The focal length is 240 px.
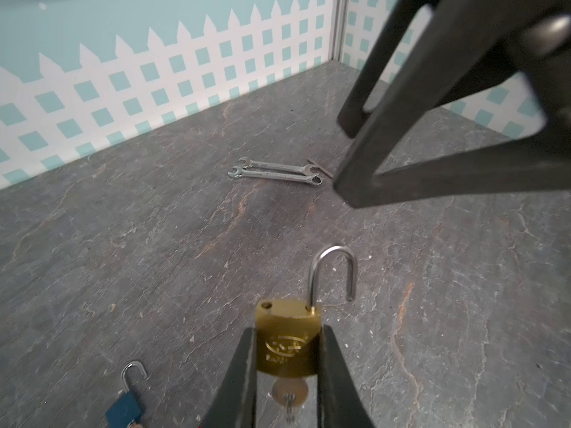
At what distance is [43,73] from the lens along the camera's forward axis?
0.40 metres

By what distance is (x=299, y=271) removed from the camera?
0.32 m

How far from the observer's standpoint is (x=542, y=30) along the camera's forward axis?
47mm

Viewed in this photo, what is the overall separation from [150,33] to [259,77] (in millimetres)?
278

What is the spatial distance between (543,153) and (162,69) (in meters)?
0.62

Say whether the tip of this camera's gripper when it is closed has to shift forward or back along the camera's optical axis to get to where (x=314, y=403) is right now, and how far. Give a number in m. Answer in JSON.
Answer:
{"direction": "back", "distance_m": 0.034}

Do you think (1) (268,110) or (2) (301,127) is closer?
(2) (301,127)

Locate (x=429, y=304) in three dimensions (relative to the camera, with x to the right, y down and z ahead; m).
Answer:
(0.171, 0.100, 0.289)

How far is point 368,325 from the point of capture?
0.28 meters

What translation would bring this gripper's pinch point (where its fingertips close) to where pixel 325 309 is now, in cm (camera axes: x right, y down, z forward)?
(4.9, 5.7, 19.3)

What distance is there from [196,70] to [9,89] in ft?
1.05

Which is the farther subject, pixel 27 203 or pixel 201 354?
pixel 27 203

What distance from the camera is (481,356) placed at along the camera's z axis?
0.26 meters

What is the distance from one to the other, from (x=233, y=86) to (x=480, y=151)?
2.155ft

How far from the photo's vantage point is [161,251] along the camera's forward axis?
34.0 centimetres

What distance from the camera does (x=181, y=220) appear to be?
1.220 ft

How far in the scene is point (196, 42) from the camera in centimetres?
51.4

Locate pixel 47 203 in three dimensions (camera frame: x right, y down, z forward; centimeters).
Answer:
(-40.0, -1.7, 39.8)

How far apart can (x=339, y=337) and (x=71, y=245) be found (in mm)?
390

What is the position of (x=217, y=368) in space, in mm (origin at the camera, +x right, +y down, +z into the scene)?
(-72, 152, 256)

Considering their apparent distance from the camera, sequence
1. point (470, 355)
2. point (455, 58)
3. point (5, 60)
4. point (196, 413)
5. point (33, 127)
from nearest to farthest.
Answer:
point (455, 58) → point (196, 413) → point (470, 355) → point (5, 60) → point (33, 127)

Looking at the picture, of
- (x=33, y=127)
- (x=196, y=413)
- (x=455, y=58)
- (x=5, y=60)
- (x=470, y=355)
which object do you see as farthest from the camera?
(x=33, y=127)

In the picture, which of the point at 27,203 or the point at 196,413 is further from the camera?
the point at 27,203

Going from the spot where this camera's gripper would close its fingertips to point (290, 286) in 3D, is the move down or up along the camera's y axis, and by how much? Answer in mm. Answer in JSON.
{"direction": "down", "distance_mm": 38}

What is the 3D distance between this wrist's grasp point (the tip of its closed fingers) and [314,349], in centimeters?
1.4

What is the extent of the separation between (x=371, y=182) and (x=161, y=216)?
0.37 meters

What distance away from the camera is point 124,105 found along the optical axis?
1.632 ft
